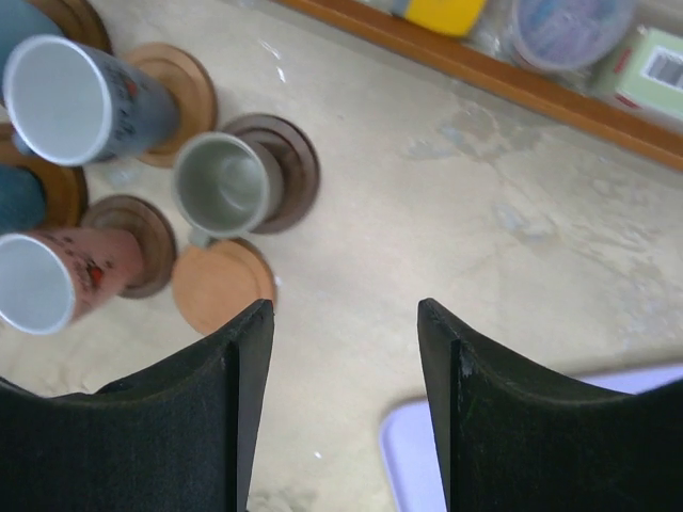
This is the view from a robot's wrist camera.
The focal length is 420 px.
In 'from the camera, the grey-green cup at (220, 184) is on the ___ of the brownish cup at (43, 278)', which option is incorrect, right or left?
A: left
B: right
A: left

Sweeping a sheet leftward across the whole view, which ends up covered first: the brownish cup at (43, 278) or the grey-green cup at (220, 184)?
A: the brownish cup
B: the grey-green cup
B: the grey-green cup

